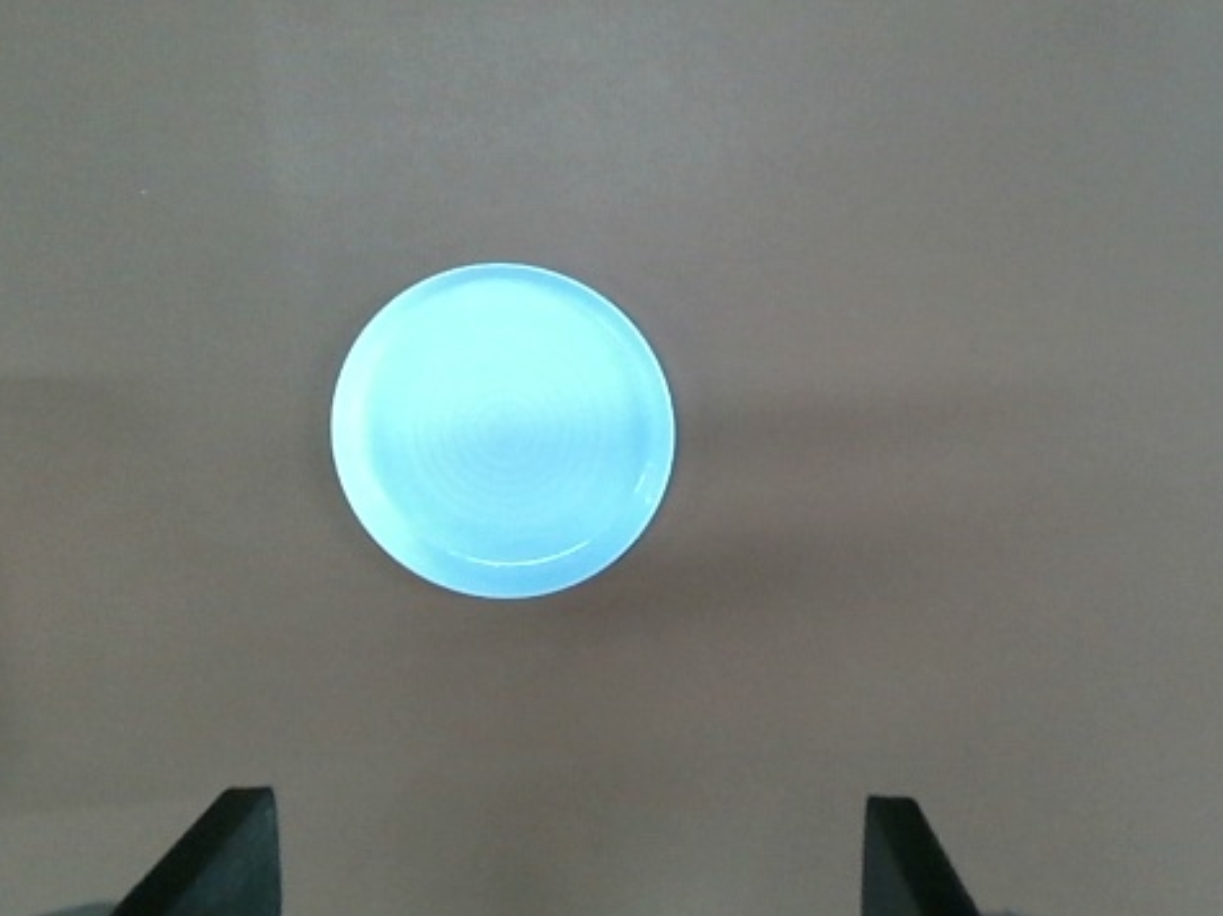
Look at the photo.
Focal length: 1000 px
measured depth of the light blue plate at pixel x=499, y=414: 21.6 in
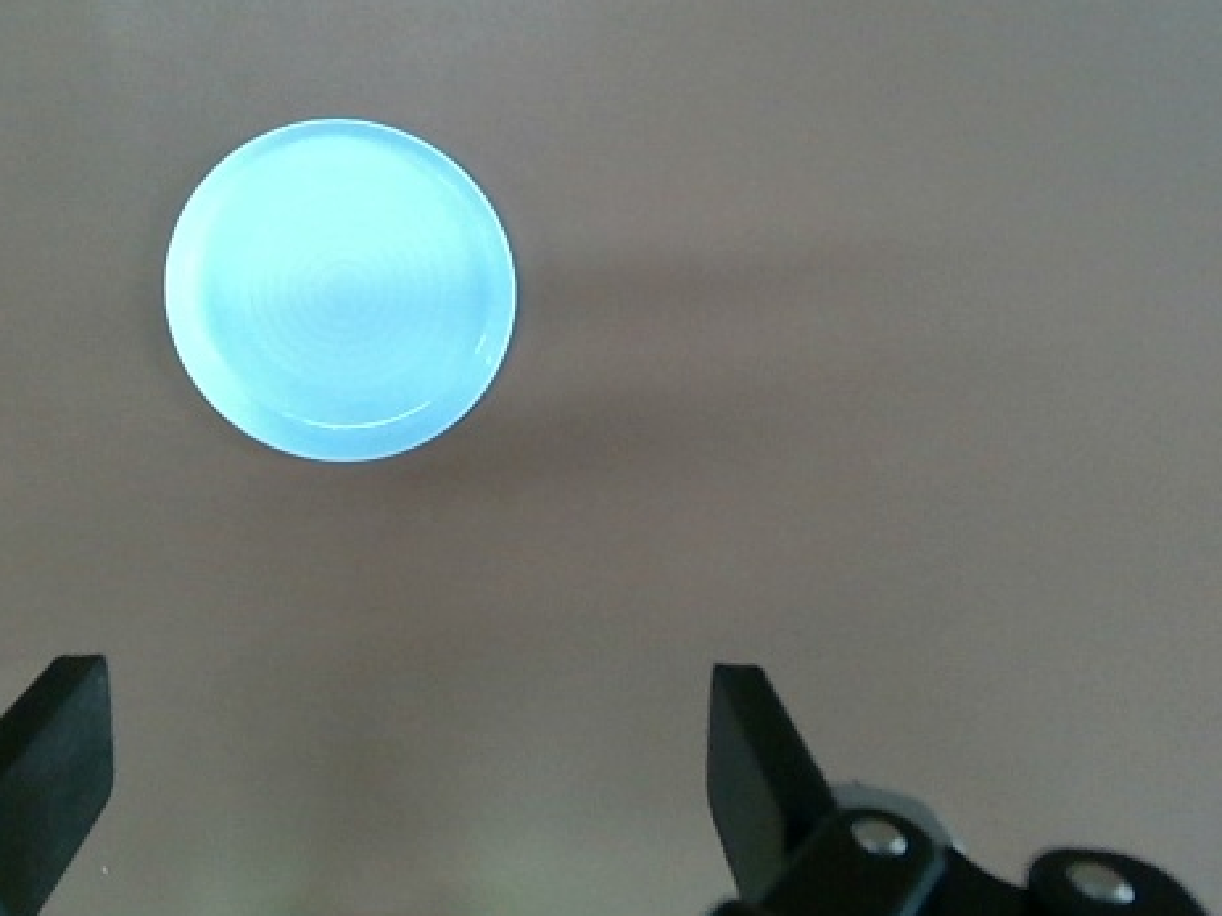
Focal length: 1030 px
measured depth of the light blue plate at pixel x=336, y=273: 21.6 in
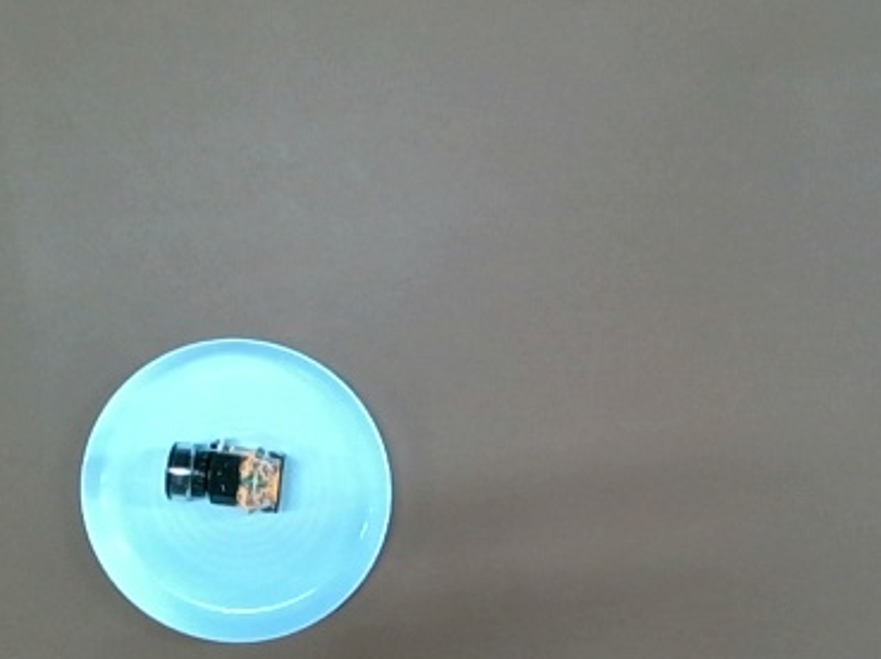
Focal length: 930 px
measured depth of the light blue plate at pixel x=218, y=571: 22.5 in
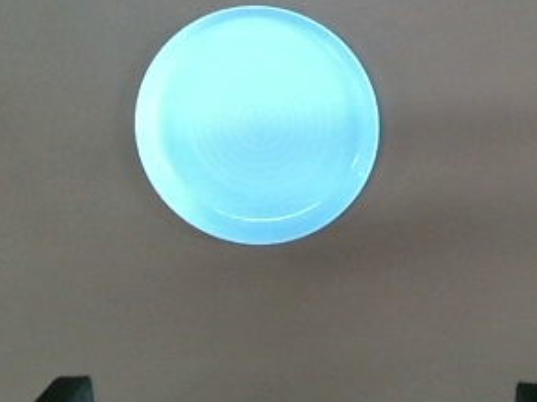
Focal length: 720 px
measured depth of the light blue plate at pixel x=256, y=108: 21.8 in
